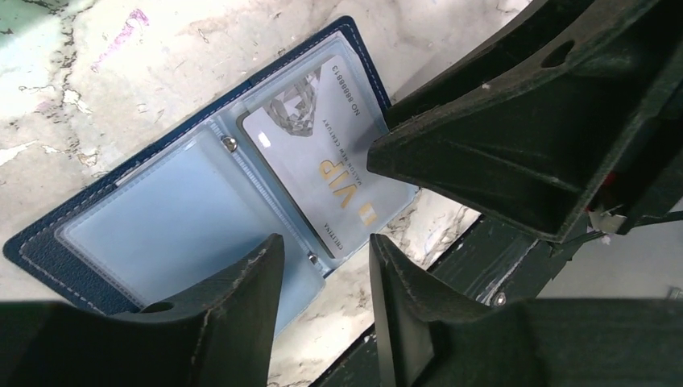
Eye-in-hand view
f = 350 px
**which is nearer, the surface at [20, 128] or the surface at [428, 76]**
The surface at [20, 128]

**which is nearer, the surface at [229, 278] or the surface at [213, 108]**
The surface at [229, 278]

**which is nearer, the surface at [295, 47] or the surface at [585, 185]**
The surface at [585, 185]

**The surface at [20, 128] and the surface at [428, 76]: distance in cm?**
About 18.1 centimetres

